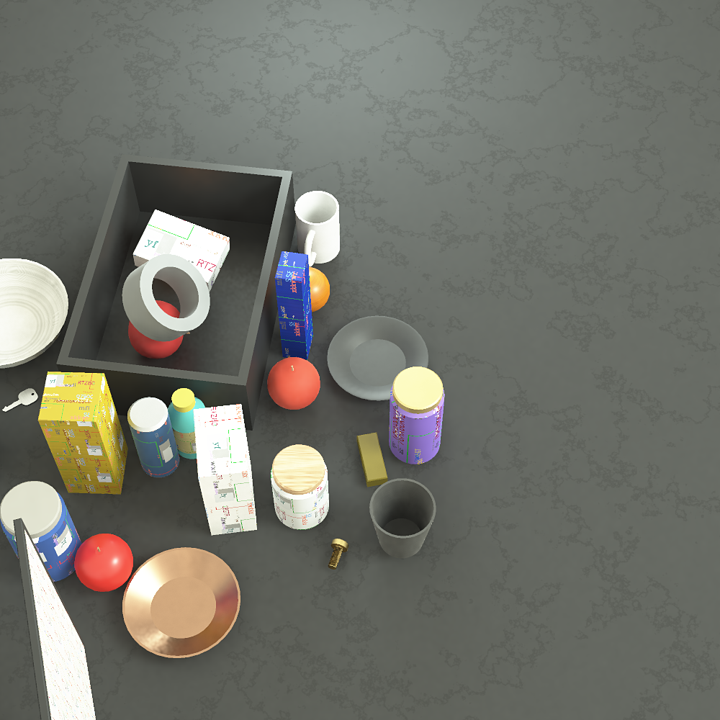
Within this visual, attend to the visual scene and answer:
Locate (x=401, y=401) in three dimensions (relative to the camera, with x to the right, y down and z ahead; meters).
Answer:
(0.054, 0.054, 1.688)

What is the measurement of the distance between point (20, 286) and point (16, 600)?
0.502 meters

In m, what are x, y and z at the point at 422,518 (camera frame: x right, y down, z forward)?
(0.083, 0.210, 1.728)

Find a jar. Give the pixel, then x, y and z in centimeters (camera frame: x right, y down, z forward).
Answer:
(42,525), at (-39.0, 20.3, 160.1)

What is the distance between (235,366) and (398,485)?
0.338 metres

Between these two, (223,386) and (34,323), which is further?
(34,323)

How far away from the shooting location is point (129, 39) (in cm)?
226.8

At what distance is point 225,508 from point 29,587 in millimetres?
494

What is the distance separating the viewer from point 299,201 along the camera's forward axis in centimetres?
195.0

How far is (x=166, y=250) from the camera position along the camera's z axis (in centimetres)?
188.2

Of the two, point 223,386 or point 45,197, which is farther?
point 45,197

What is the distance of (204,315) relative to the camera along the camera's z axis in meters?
1.829

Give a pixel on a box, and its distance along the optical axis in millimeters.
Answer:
(183,245), 1887 millimeters

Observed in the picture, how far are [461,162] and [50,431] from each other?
833mm

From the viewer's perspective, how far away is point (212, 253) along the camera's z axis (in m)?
1.887

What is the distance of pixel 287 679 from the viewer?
64.59 inches

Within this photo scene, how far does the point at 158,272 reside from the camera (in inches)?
71.98

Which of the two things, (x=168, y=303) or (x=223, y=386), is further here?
(x=168, y=303)

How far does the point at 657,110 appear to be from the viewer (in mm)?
2170
